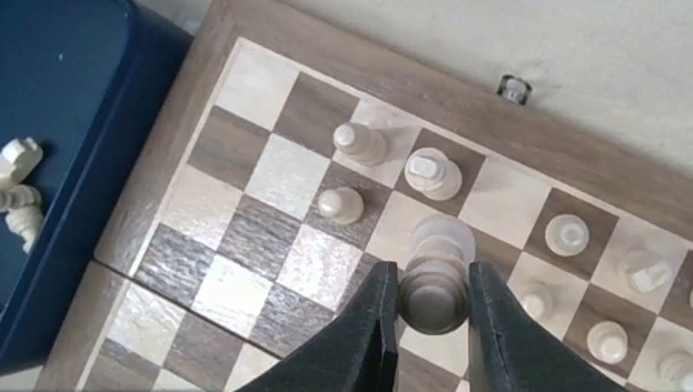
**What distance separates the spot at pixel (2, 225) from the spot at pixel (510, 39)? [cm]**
27.3 centimetres

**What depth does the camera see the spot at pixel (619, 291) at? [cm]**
26.3 centimetres

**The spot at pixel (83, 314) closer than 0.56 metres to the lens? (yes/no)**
Yes

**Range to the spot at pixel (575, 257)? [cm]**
26.9 centimetres

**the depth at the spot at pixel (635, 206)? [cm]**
26.3 centimetres

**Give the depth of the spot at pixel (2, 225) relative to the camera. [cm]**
36.8 centimetres

